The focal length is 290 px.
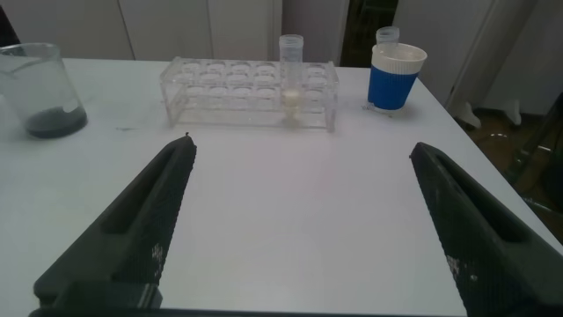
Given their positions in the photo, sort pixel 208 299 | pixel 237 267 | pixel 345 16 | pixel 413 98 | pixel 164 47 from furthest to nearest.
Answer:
pixel 164 47 → pixel 345 16 → pixel 413 98 → pixel 237 267 → pixel 208 299

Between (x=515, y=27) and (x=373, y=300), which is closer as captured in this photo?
(x=373, y=300)

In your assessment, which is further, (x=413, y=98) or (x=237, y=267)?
(x=413, y=98)

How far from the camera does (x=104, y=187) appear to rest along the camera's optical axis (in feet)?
1.047

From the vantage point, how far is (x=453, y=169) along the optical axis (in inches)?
3.98

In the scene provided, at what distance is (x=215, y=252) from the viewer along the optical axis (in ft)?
0.856

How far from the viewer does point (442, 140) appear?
40.2cm

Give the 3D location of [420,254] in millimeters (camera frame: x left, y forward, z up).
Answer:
(-131, 263, -86)

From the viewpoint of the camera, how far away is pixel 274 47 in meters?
1.085

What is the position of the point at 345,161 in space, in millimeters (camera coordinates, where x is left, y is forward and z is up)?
(-83, 362, 0)

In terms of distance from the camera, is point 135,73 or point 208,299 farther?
point 135,73

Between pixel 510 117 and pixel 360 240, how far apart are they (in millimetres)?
2029

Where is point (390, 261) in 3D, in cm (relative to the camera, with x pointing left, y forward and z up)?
(-10.0, 25.7, -9.0)

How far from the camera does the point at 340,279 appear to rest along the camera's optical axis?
0.798 ft

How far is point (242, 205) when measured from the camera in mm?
303

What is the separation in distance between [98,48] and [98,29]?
85 mm

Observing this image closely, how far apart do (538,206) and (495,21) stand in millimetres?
858

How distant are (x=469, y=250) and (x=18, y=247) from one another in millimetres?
348

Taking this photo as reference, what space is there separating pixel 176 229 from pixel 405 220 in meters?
0.231

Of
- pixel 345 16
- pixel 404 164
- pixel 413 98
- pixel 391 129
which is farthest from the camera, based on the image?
pixel 345 16

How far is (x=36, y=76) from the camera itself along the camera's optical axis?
33.3 cm

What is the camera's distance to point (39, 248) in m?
0.258

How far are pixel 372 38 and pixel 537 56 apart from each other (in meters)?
1.302
